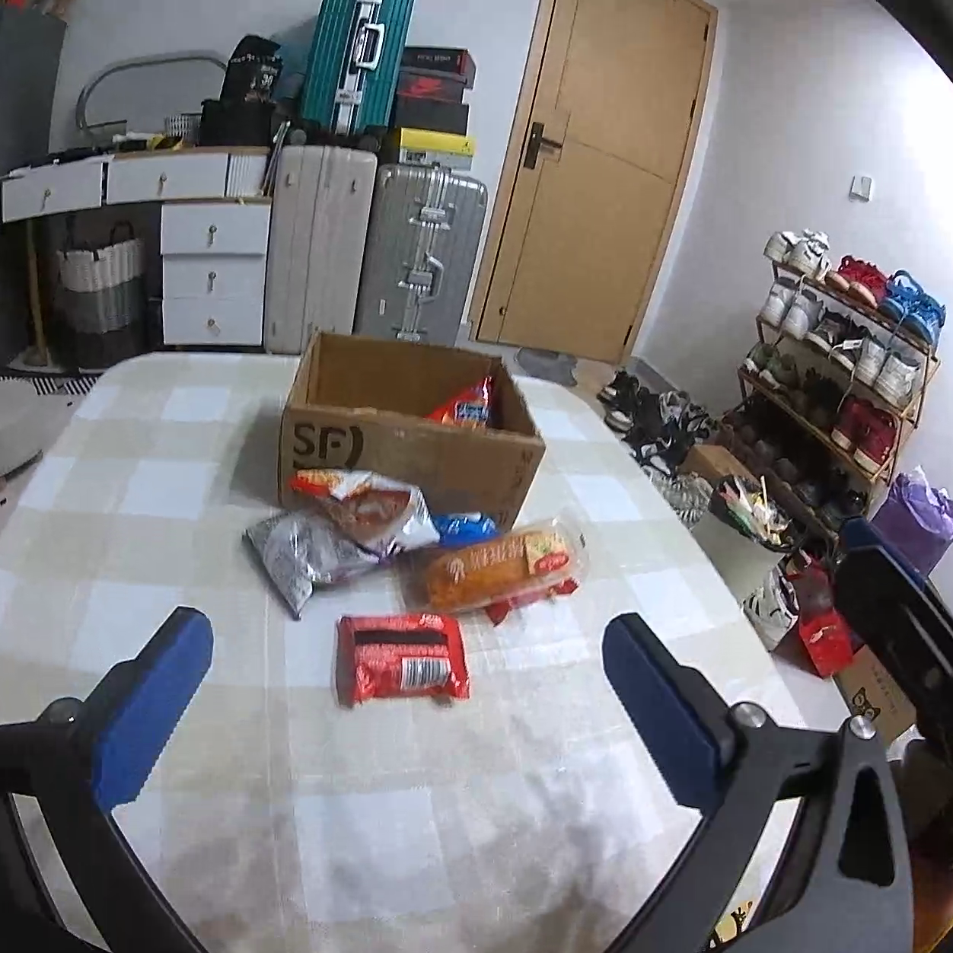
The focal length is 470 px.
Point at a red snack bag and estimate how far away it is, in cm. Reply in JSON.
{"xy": [466, 408], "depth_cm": 54.3}
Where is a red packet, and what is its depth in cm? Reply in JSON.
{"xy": [402, 659], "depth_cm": 33.2}
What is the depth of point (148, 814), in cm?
21.0
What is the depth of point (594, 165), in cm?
209.1
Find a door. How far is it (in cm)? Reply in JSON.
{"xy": [596, 176], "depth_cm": 214.0}
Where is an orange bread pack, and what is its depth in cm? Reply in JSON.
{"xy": [497, 564], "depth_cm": 37.7}
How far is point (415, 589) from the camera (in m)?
0.409
